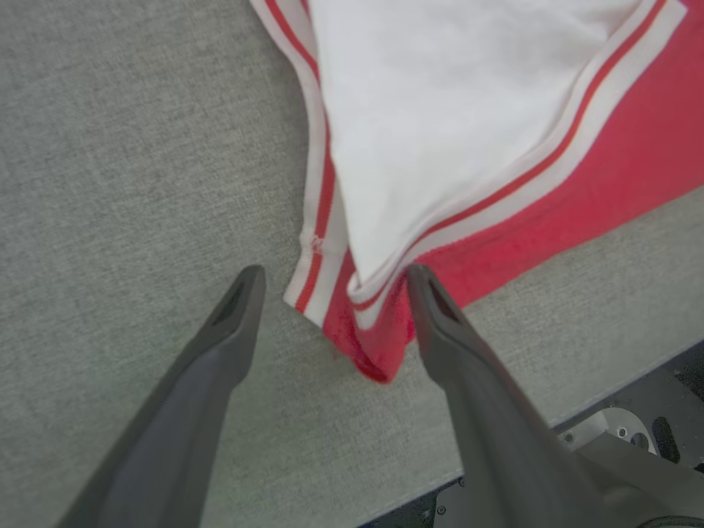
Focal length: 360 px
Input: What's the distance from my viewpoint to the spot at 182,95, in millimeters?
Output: 105 mm
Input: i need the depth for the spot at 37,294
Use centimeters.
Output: 10.0 cm
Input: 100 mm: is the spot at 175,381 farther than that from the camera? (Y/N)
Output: N
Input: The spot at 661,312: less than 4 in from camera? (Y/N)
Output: N
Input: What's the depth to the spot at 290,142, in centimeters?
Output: 11.3 cm
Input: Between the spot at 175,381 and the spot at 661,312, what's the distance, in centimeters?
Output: 19.0 cm
